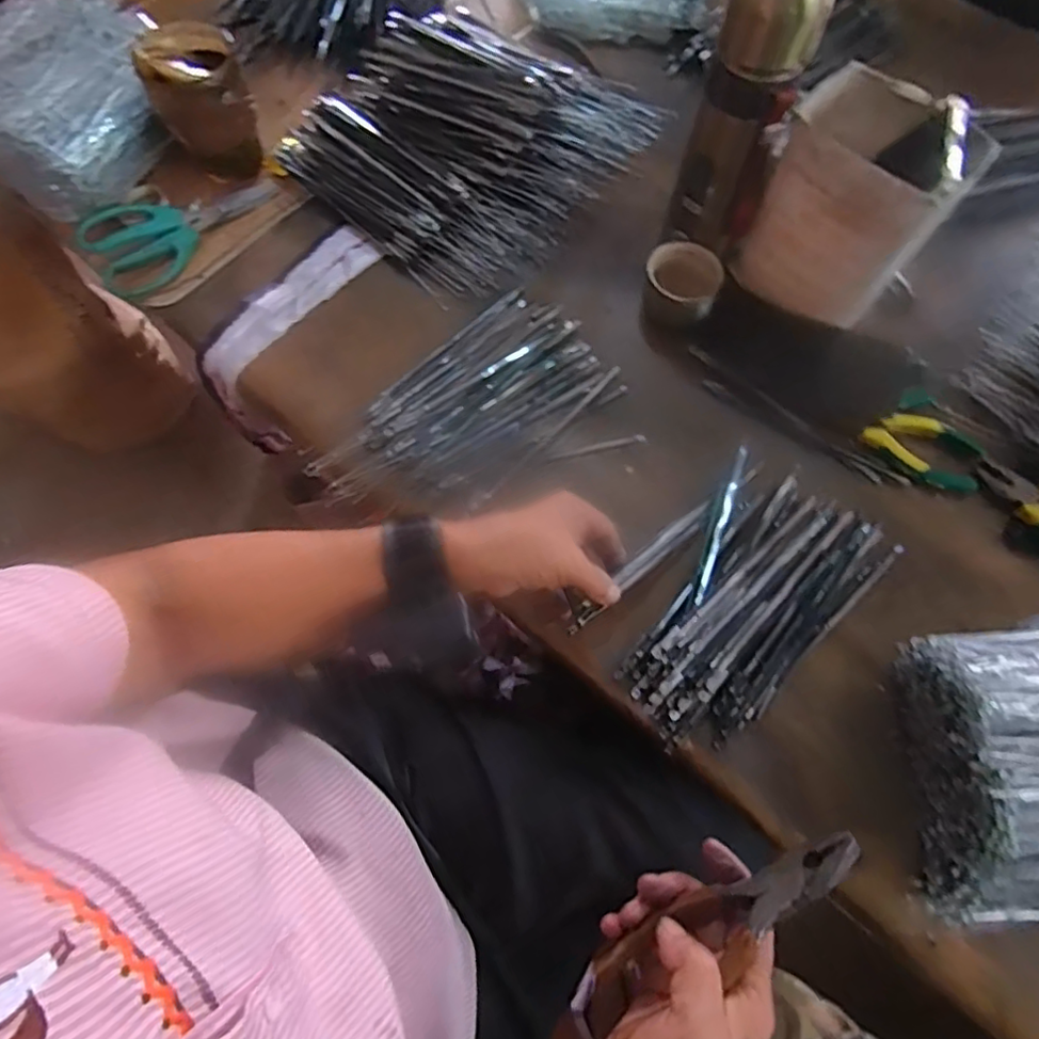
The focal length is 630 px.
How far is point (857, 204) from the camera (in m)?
0.463
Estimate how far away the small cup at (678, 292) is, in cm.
55.4
